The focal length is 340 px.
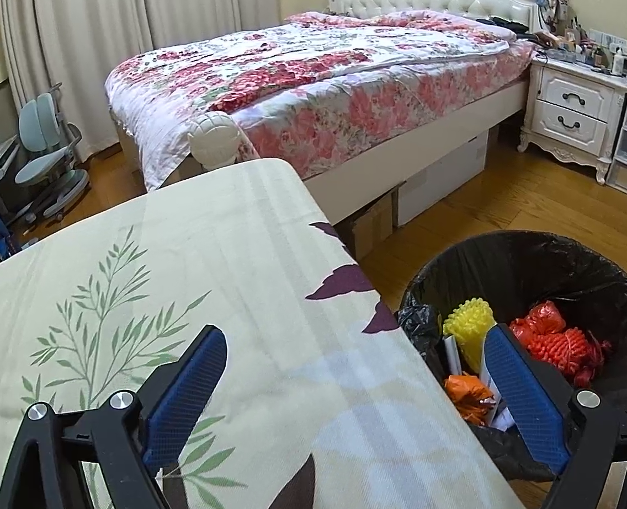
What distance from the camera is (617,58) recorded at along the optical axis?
0.966 metres

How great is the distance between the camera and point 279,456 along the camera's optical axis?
0.146 metres

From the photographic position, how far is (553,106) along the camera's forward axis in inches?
49.45

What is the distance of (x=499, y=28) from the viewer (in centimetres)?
117.5

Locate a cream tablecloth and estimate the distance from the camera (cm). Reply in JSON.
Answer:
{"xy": [179, 278], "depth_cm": 24.8}

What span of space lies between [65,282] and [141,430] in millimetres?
279

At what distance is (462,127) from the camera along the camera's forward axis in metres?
1.101

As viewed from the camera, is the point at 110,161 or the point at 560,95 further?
the point at 110,161

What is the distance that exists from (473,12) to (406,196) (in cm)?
150.0

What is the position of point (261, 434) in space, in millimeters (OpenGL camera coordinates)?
(-28, -91, -155)

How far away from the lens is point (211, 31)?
2377 mm

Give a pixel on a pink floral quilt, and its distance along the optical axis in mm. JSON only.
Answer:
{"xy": [322, 84], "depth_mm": 689}

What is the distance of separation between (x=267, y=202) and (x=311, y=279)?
0.361ft

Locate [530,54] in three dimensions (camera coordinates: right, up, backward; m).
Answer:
(1.022, 0.968, -1.187)

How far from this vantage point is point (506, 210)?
1210 millimetres

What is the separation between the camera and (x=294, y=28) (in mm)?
1972

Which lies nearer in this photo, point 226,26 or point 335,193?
point 335,193

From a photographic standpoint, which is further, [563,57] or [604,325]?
[563,57]

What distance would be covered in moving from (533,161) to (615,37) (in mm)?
953
